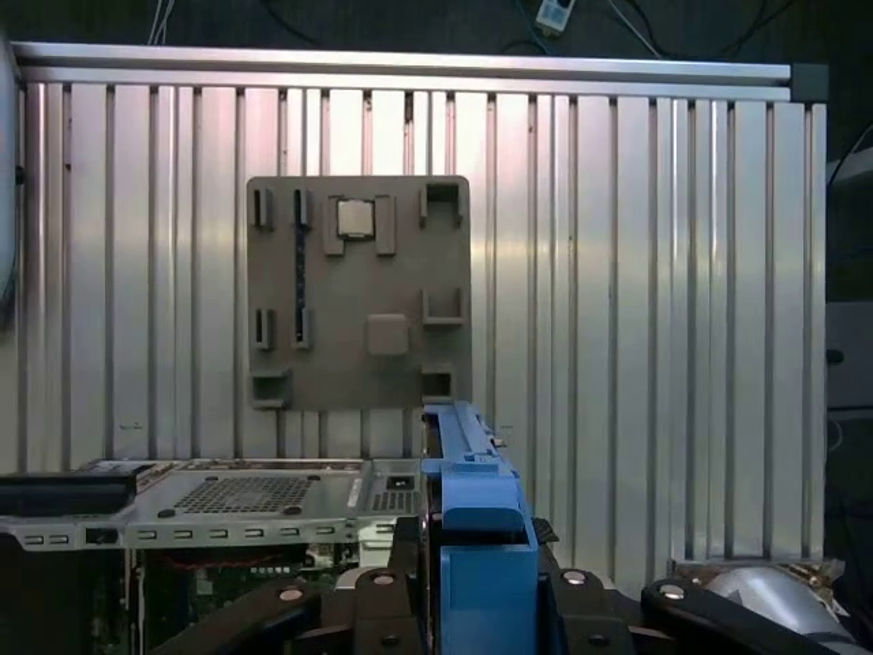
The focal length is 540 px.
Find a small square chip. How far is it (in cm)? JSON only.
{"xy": [358, 216], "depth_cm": 49.6}
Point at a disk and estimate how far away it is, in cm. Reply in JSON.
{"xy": [475, 519], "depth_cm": 12.2}
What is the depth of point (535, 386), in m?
0.52
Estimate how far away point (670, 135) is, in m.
0.53
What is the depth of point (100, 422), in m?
0.50
